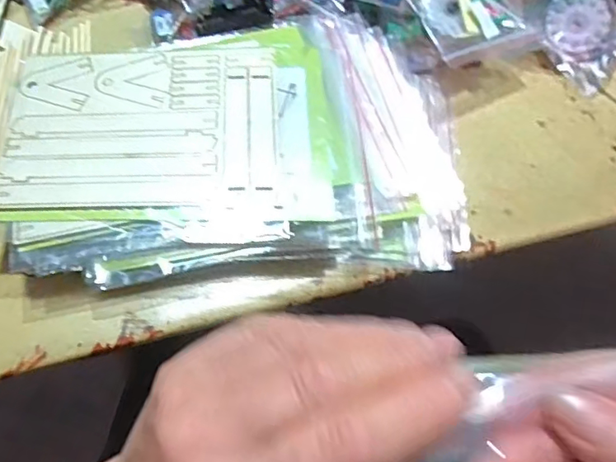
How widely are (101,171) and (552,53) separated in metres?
0.343

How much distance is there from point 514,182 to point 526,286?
49.7 cm

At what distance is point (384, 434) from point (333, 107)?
25.0cm

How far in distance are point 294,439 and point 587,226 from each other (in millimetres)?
303

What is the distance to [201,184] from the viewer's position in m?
0.322

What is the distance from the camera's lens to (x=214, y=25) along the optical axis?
40.1 cm

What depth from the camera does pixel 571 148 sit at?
423mm

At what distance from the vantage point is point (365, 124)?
37.1 cm

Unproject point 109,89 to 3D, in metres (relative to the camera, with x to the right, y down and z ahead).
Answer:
(-0.138, -0.098, 0.353)

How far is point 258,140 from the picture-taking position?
341 mm

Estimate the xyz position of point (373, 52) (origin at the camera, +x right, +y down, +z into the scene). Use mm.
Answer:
(44, -129, 409)

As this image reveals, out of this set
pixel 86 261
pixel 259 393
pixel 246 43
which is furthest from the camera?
pixel 246 43

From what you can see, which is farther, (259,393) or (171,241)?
(171,241)

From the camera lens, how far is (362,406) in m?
0.163

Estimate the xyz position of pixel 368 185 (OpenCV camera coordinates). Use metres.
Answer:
(0.034, -0.028, 0.346)

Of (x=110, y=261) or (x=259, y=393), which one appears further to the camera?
(x=110, y=261)

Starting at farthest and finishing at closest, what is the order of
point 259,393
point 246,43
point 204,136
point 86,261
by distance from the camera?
point 246,43 > point 204,136 > point 86,261 > point 259,393

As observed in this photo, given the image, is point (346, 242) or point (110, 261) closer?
point (110, 261)

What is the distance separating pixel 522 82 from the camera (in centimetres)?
44.7

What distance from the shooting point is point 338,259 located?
35.8 centimetres

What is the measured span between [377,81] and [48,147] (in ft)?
0.758

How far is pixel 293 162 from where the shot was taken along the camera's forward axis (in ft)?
1.105

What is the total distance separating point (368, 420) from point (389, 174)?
8.56 inches
